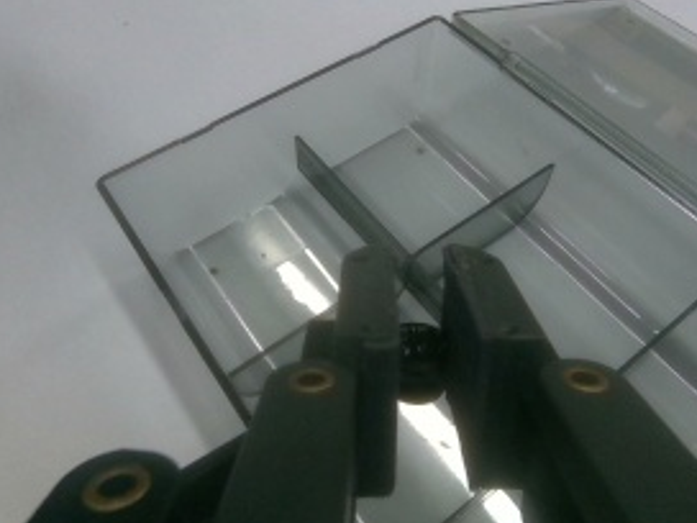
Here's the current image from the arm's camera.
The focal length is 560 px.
Question: Which is closer: the spot at pixel [454, 3], the spot at pixel [301, 216]?
Answer: It looks like the spot at pixel [301, 216] is nearer.

Question: Which is the closer of the two, the thin divider at [467, 221] or the spot at pixel [485, 408]?
Answer: Looks like the spot at pixel [485, 408].

Question: is the spot at pixel [559, 167] further away than 0.5 metres from cam
Yes or no?
Answer: No

Question: Verify: the spot at pixel [393, 57] has smaller depth from the camera than the spot at pixel [365, 519]. Yes or no?
Answer: No

Question: If you stretched a string from the spot at pixel [365, 519] straight to the thin divider at [467, 221], how long would it be? Measure in metres.
Answer: Somewhere around 0.09 metres.

Question: Estimate the true distance between the spot at pixel [301, 216] and the spot at pixel [559, 167]. Measure in metres.
Answer: 0.10 metres

Question: Depth reading at the spot at pixel [629, 337]? Measure in metres.
Answer: Somewhere near 0.17 metres.

Question: Give the 3D distance separating the spot at pixel [485, 408] and the spot at pixel [393, 57]. Measure in metres.
Answer: Roughly 0.14 metres.

